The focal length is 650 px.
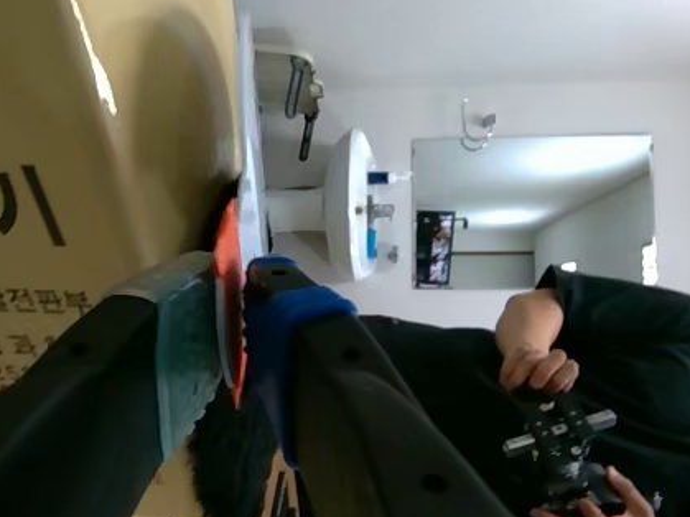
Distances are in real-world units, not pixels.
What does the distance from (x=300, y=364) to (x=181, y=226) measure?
0.246 feet

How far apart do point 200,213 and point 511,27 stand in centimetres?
208.9

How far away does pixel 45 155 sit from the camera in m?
0.12

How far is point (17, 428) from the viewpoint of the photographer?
66 mm

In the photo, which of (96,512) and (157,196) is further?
(157,196)

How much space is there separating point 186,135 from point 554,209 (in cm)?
264.4

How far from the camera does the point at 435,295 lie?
102.65 inches

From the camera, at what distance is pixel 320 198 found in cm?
245.5

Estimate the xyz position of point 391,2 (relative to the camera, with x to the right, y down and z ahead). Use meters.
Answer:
(0.135, -0.766, 1.938)

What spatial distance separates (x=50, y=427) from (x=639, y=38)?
7.731 feet

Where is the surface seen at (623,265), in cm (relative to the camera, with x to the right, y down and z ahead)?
(106.8, 2.9, 256.0)

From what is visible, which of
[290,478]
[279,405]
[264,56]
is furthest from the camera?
[264,56]

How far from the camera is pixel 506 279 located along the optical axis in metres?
2.66

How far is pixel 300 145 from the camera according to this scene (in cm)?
260.9

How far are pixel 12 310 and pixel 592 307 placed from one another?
3.021 feet

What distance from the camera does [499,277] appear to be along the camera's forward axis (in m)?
2.66

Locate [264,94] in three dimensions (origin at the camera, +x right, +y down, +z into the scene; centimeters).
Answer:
(-31.3, -63.2, 247.0)

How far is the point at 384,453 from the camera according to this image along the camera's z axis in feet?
0.23

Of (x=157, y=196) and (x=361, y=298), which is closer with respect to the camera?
(x=157, y=196)

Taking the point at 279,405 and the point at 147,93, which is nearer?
the point at 279,405

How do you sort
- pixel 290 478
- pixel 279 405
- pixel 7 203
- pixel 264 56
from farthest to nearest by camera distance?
1. pixel 264 56
2. pixel 290 478
3. pixel 7 203
4. pixel 279 405

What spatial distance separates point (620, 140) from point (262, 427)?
8.332ft

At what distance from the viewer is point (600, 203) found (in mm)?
2642
